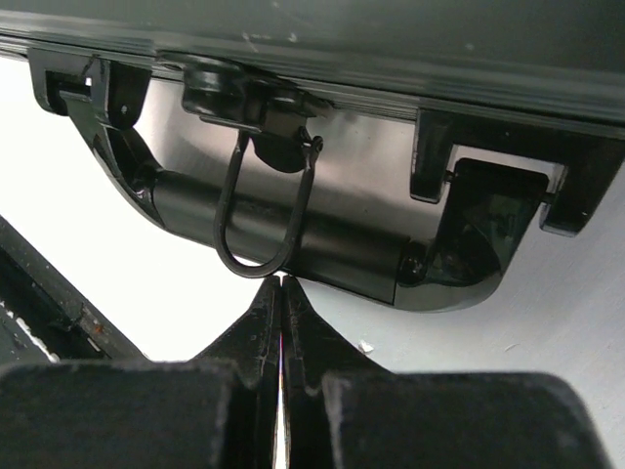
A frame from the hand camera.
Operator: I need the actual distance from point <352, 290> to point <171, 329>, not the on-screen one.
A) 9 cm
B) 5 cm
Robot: A)
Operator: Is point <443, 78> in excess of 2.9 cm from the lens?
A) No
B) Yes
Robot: B)
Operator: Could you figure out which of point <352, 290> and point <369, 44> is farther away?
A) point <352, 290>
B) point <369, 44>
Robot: A)
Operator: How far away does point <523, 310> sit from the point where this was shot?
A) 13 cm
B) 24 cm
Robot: A)
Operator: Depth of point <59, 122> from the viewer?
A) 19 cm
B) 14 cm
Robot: A)
